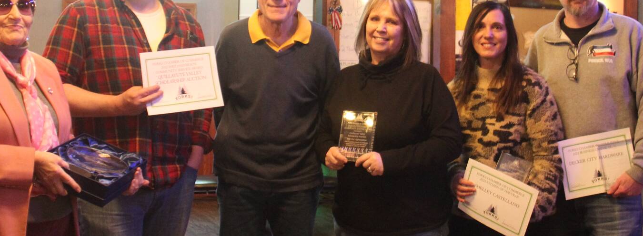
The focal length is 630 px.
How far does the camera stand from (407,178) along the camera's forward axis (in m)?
2.05

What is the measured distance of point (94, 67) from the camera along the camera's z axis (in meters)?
2.07

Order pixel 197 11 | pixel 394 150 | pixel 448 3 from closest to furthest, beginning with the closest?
pixel 394 150
pixel 448 3
pixel 197 11

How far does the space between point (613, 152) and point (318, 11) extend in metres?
4.33

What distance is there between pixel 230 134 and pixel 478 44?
926mm

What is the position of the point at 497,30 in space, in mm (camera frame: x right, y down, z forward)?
(604, -302, 2183)

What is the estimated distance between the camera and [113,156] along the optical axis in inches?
74.0

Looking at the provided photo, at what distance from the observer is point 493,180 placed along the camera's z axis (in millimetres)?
2114

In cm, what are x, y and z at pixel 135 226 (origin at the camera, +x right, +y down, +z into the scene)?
(-61, 36, 208)

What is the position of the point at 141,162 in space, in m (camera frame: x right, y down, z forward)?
(-0.55, 0.14, 1.91)

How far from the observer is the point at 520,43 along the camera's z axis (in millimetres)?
6955

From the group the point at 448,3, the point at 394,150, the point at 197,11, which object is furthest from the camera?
the point at 197,11

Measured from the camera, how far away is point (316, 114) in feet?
7.50

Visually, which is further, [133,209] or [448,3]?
[448,3]

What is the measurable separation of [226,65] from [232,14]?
14.9 feet

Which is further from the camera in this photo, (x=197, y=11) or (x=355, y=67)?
(x=197, y=11)

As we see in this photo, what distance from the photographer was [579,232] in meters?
2.37

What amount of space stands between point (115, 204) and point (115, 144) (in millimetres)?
195

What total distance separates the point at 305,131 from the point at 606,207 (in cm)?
109

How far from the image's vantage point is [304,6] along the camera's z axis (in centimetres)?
610

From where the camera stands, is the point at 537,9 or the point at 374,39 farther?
the point at 537,9

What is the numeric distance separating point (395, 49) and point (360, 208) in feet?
1.78

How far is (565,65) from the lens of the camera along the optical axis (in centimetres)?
236
